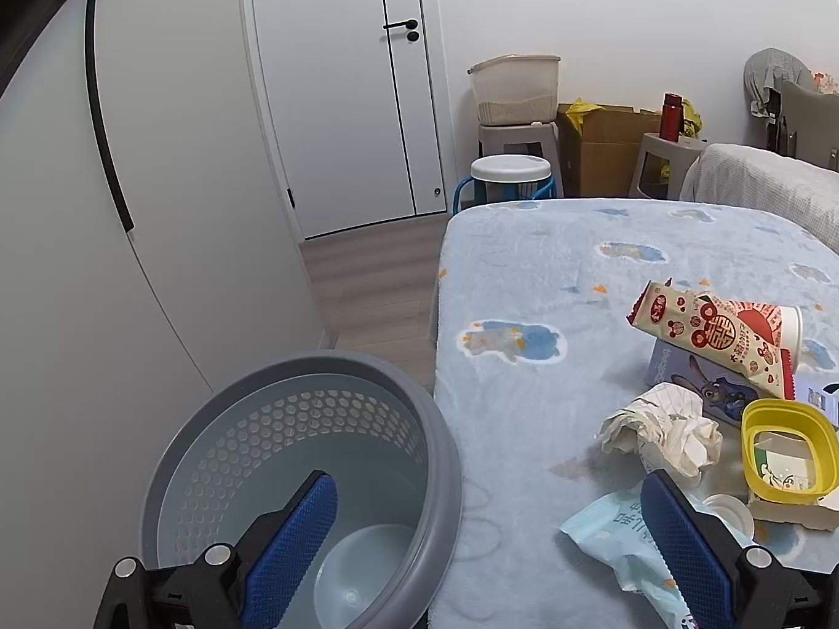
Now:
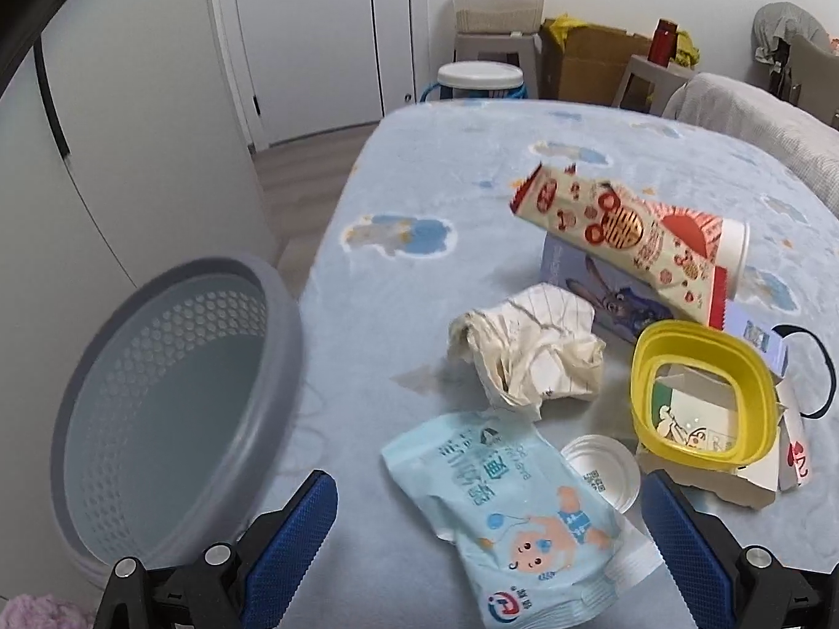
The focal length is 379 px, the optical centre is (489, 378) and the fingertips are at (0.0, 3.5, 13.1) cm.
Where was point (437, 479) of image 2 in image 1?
[626, 542]
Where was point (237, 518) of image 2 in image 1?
[424, 603]
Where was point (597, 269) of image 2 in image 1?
[699, 365]
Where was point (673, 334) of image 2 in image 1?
[762, 409]
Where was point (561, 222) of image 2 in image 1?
[672, 330]
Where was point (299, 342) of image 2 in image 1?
[452, 443]
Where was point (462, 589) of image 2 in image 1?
out of view
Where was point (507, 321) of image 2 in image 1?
[656, 416]
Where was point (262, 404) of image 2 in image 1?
[438, 503]
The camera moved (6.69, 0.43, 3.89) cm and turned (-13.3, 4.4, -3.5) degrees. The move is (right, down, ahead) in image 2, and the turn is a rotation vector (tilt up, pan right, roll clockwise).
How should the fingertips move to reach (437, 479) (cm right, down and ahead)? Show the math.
In image 1: (626, 542)
Lens distortion: too large to triangulate
Depth by eye ≈ 14.1 cm
Right of the camera ≈ -2.0 cm
Down from the camera ≈ 3.9 cm
From the fingertips = (right, down, depth) − fingertips = (-2.0, 3.9, 14.1) − (0.0, 3.5, 13.1) = (-2.0, 0.4, 1.0) cm
Between the fingers? maybe
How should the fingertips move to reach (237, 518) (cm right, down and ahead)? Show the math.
In image 1: (424, 603)
Lens distortion: too large to triangulate
Depth by eye ≈ 14.1 cm
Right of the camera ≈ -11.9 cm
Down from the camera ≈ 6.6 cm
From the fingertips = (right, down, depth) − fingertips = (-11.9, 6.6, 14.1) − (0.0, 3.5, 13.1) = (-11.9, 3.1, 1.0) cm
Between the fingers? no
